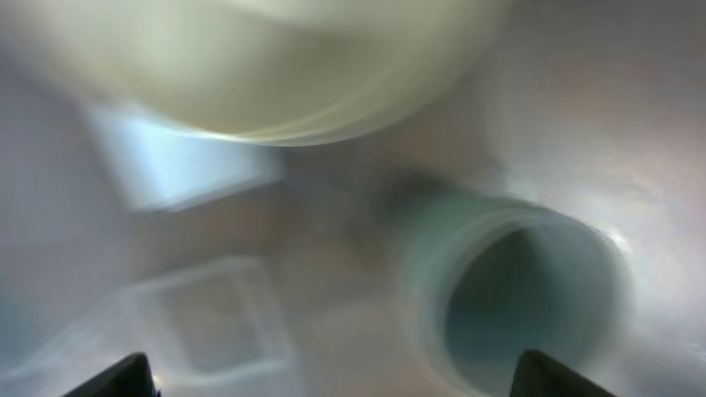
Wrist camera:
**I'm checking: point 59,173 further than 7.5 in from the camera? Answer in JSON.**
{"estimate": true}

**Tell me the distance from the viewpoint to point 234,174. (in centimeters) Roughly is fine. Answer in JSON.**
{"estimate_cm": 25}

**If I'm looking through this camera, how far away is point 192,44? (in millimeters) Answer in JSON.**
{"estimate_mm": 233}

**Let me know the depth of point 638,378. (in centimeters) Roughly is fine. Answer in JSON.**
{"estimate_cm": 32}

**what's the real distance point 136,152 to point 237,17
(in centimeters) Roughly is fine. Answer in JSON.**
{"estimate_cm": 9}

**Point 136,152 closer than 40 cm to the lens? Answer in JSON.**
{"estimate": true}

